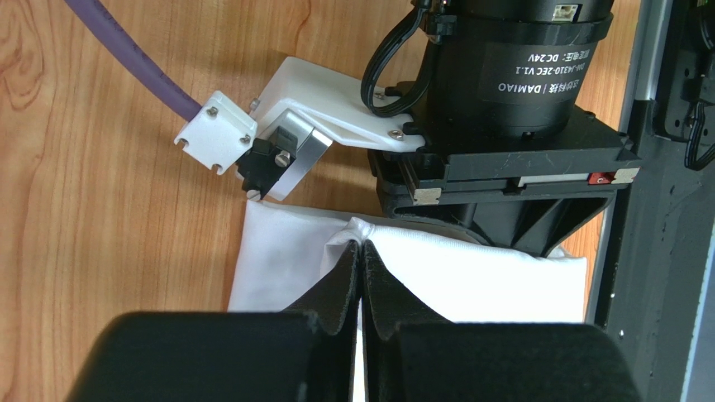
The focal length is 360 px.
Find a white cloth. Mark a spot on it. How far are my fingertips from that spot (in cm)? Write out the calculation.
Where the fingertips would meet: at (360, 250), depth ~ 14.9 cm
White cloth: at (482, 283), depth ~ 19.2 cm
Ahead = object depth - fingertip depth = 19.2 - 14.9 = 4.3 cm
Right of the fingertips ~ 6.4 cm
Down from the fingertips ~ 2.3 cm
Straight-line distance = sqrt(ahead**2 + right**2 + down**2) = sqrt(4.3**2 + 6.4**2 + 2.3**2) = 8.0 cm
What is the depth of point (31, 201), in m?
0.15
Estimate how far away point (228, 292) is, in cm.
18.2
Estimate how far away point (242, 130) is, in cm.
11.6
